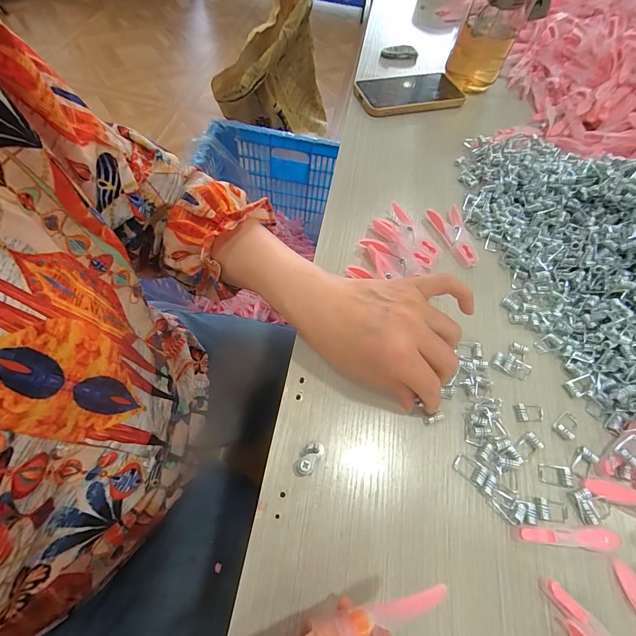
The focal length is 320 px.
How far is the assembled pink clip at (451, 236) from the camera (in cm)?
34.7
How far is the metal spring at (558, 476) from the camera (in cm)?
24.7
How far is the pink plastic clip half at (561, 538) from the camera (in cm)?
22.7
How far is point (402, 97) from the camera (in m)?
0.474
